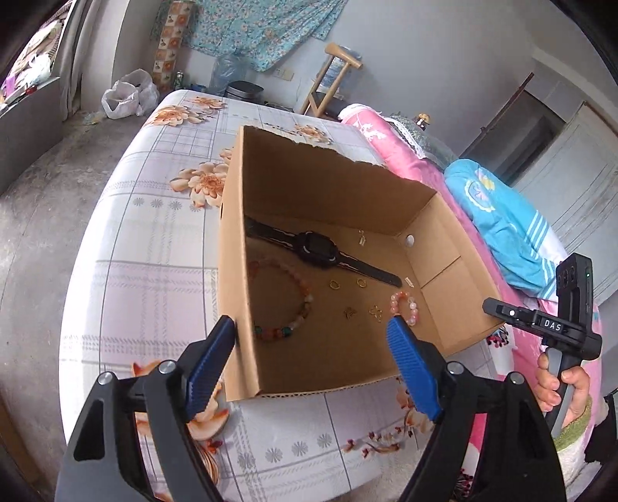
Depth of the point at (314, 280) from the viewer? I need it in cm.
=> 26.1 cm
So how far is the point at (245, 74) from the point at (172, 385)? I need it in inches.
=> 80.7 in
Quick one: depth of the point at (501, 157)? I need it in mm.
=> 2148 mm
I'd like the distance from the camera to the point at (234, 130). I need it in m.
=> 0.392 m
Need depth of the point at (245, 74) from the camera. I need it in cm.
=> 139.2 cm
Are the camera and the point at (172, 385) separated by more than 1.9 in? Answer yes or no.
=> yes
